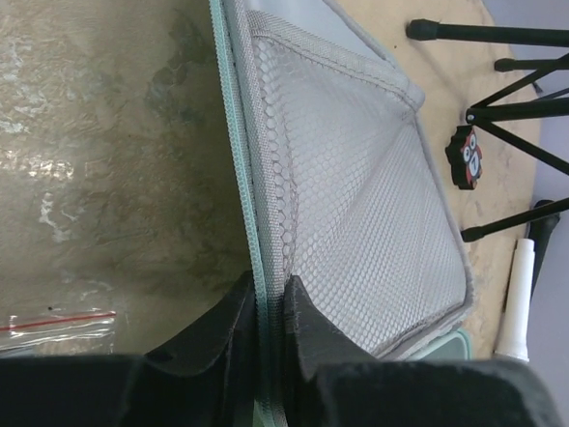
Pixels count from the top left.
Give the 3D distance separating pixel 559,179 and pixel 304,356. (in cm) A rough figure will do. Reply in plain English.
Somewhere around 83 centimetres.
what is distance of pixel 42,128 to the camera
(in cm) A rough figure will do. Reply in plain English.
The depth is 16 centimetres.
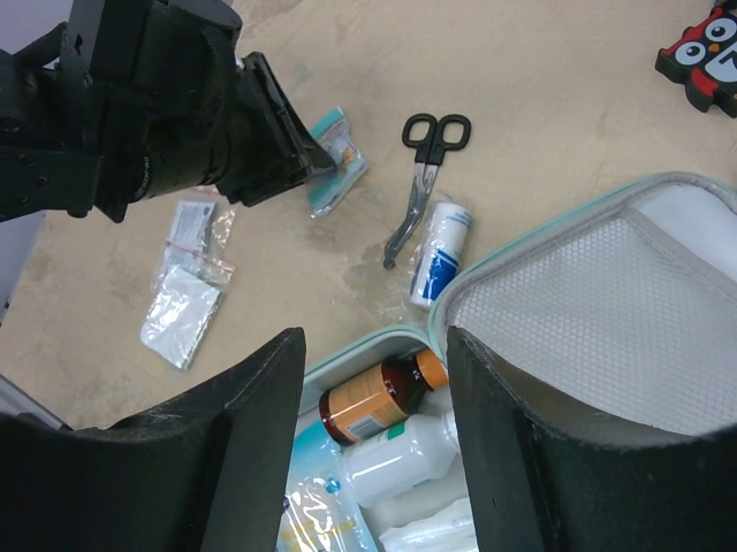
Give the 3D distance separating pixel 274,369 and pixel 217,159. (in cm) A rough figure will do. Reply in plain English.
Somewhere around 23 centimetres.
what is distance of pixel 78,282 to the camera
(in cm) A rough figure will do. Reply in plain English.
The depth is 56 centimetres.
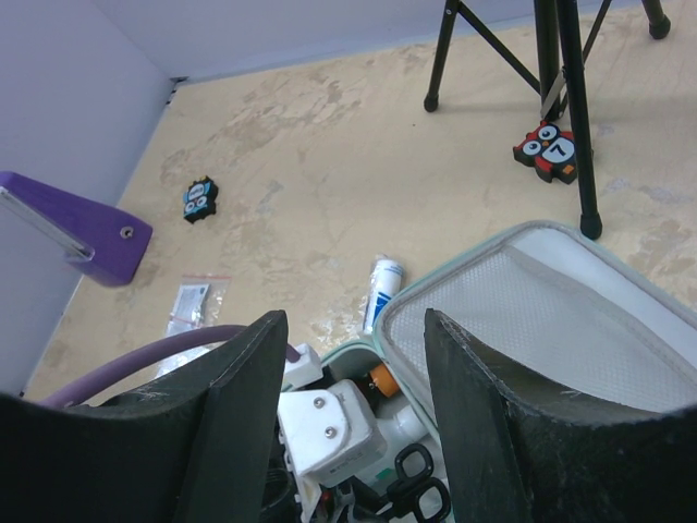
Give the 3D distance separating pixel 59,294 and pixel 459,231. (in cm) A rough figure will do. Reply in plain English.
Somewhere around 69 centimetres.
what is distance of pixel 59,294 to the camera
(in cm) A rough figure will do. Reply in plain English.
The depth is 74 centimetres.
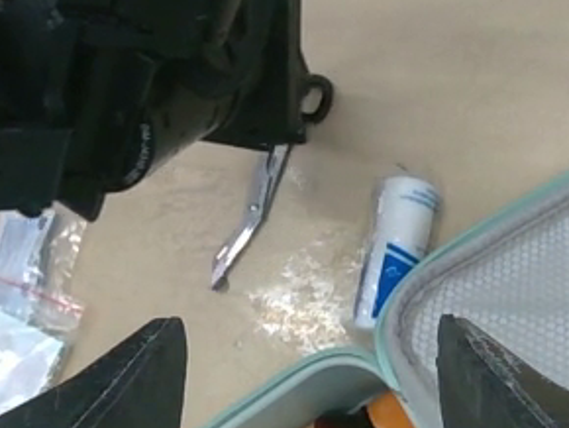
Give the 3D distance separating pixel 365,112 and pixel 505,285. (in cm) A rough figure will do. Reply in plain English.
Somewhere around 18 centimetres.
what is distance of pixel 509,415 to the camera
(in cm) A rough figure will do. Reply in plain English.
The depth is 9 centimetres.
